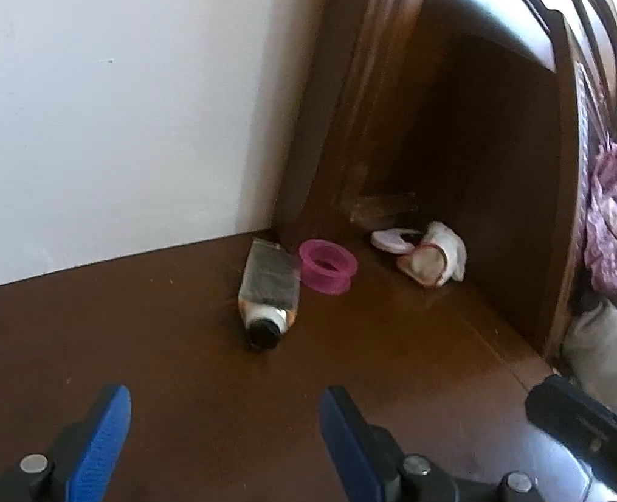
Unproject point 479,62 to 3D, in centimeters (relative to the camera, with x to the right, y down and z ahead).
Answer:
(17.3, -18.0, 29.9)

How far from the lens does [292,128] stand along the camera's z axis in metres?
0.264

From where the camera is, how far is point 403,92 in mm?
272

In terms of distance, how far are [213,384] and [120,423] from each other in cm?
9.6

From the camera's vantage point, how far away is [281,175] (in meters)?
0.287

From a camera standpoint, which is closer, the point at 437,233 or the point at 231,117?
the point at 231,117

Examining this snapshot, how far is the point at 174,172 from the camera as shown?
22.7cm

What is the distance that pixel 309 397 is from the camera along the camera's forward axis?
19.3cm

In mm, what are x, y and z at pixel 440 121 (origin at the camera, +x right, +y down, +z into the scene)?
(133, -126, 333)

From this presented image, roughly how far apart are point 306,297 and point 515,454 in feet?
0.620

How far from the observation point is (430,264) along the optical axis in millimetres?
302

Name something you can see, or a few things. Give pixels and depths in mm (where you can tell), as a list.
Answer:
- crumpled white wad (438, 257): 298 mm
- white wall (25, 91): 135 mm
- pink ring (327, 266)
- wooden headboard (498, 133): 306 mm
- dark wooden worktop (128, 339): 186 mm
- small pale lid (393, 242): 328 mm

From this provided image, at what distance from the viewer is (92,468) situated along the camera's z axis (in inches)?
2.39

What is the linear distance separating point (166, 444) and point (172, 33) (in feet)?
0.702

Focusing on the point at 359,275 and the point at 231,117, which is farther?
the point at 359,275

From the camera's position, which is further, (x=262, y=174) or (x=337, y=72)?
(x=262, y=174)

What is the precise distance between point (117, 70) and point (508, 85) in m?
0.317

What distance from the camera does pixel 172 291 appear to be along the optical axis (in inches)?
8.91
